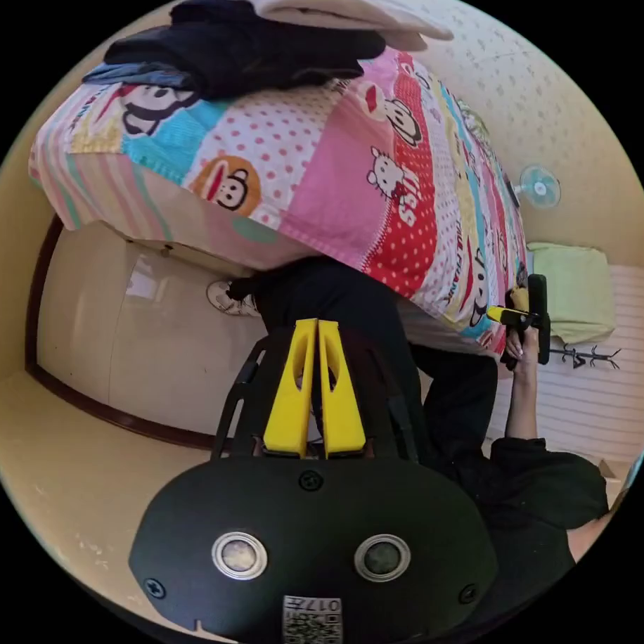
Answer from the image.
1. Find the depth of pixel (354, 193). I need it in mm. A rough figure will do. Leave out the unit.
190
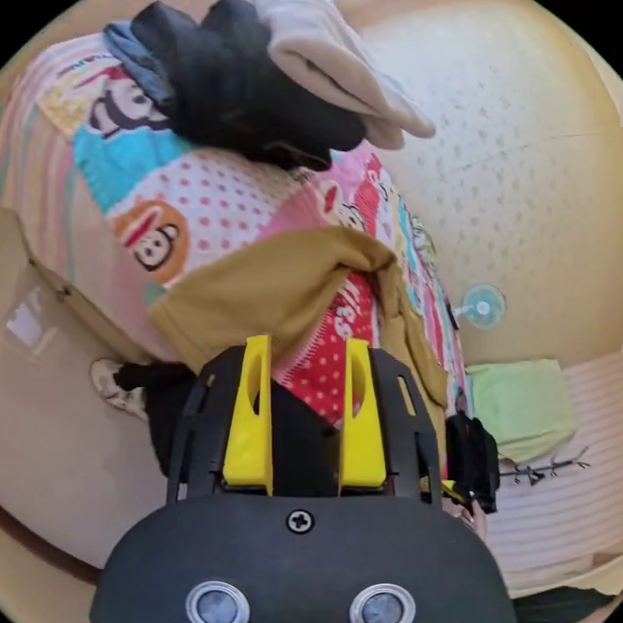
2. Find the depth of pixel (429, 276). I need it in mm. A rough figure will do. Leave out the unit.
1165
